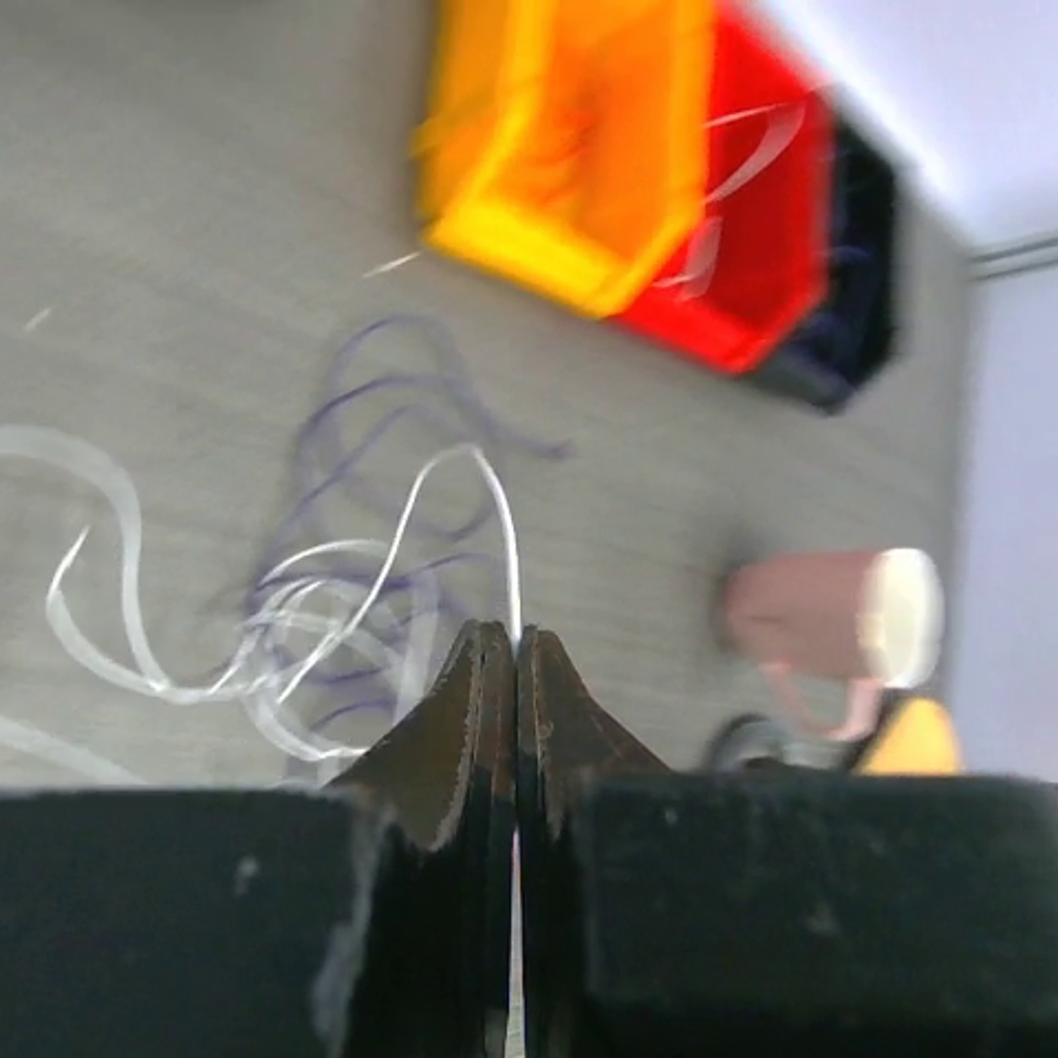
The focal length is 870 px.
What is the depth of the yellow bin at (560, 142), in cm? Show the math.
Actual size ~ 14.6 cm
Edges: (419, 158), (706, 158)
Size in pixels = 706 - 419 = 287 px
Depth = focal length * actual size / size in pixels = 870 * 14.6 / 287 = 44.3 cm
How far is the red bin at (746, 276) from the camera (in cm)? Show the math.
Actual size ~ 18.5 cm
Edges: (701, 362), (800, 65)
Size in pixels = sqrt((800 - 701)**2 + (362 - 65)**2) = 313 px
Depth = focal length * actual size / size in pixels = 870 * 18.5 / 313 = 51.4 cm
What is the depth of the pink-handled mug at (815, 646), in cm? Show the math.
Actual size ~ 11.9 cm
Edges: (740, 650), (936, 641)
Size in pixels = sqrt((936 - 740)**2 + (650 - 641)**2) = 196 px
Depth = focal length * actual size / size in pixels = 870 * 11.9 / 196 = 52.8 cm
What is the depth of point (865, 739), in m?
0.699
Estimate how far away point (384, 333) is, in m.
0.404
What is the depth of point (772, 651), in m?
0.543
